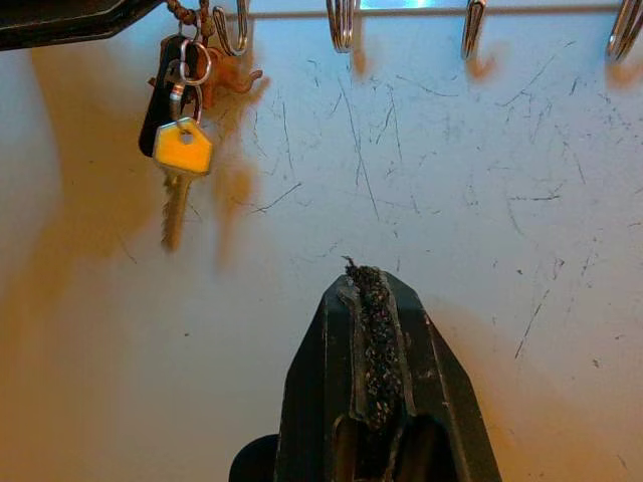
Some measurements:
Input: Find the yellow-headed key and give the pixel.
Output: (181, 149)
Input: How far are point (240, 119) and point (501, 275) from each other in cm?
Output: Around 10.9 cm, point to point.
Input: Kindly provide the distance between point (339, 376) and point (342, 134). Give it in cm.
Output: Straight line: 9.4 cm.
